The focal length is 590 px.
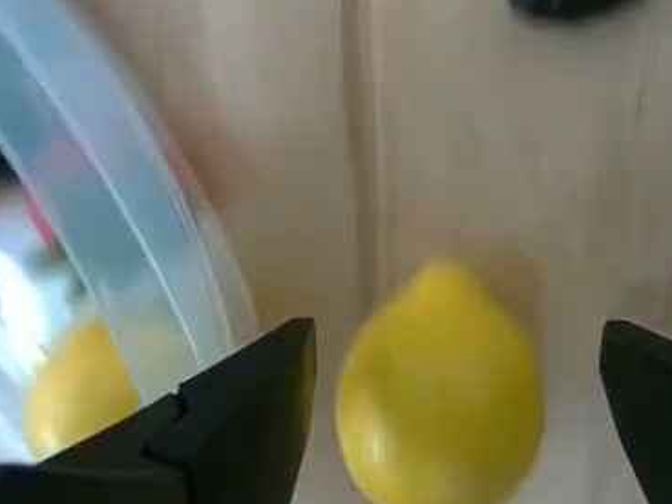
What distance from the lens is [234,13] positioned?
165 mm

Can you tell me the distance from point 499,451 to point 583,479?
7.0 cm

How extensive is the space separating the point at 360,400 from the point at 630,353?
56mm

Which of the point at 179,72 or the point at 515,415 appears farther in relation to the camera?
the point at 179,72

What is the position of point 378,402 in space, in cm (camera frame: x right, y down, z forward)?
(0.9, 3.1, 12.2)

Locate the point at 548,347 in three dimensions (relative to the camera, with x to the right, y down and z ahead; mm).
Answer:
(60, 27, 162)

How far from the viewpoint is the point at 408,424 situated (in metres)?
0.119

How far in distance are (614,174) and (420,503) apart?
0.091 metres

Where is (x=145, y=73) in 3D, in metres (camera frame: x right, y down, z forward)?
(-0.055, -0.052, 0.180)

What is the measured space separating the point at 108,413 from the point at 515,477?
0.347 ft

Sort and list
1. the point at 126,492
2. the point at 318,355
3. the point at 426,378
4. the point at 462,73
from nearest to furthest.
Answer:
the point at 126,492, the point at 426,378, the point at 462,73, the point at 318,355

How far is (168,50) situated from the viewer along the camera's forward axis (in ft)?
0.573

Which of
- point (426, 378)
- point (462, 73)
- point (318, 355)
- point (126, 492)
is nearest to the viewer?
point (126, 492)

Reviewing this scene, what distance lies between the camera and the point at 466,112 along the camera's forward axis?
0.494 ft

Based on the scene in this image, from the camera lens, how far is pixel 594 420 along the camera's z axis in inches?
6.45

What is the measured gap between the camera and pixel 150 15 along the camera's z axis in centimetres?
17.3

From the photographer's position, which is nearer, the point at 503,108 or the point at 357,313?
the point at 503,108

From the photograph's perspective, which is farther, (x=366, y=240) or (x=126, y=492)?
(x=366, y=240)

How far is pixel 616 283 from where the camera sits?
0.150m

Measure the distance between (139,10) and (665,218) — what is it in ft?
0.508

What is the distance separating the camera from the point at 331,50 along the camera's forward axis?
15.8 centimetres

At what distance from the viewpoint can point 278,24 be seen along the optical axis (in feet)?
0.529

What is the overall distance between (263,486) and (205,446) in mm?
21
